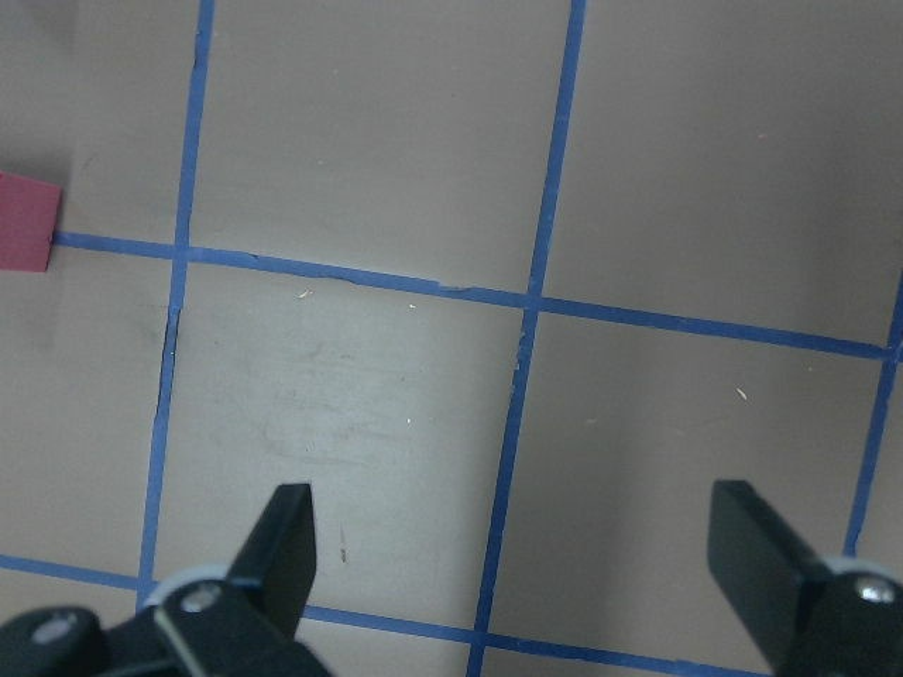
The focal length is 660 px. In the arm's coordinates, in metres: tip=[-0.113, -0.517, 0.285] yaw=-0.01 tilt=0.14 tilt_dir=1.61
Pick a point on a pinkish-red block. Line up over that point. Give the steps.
Pinkish-red block: pixel (30, 203)
Spot straight below the gripper: (493, 367)
Offset right in the image ≈ -0.293 m
Offset up in the image ≈ 0.109 m
Image right, in the arm's axes = (cos(yaw), sin(yaw)) = (cos(-0.01), sin(-0.01)) = (1.000, -0.010)
Image up, in the arm's axes = (-sin(yaw), cos(yaw)) = (0.010, 1.000)
Move = offset right × image right + offset up × image up = -0.293 × (1.000, -0.010) + 0.109 × (0.010, 1.000) = (-0.292, 0.112) m
Goal = tip + move = (-0.113, -0.517) + (-0.292, 0.112) = (-0.405, -0.405) m
Distance to move = √((-0.292)² + 0.112²) = 0.313 m
Lined up to begin with (within 0.02 m)? 0.313 ≥ 0.02, so no
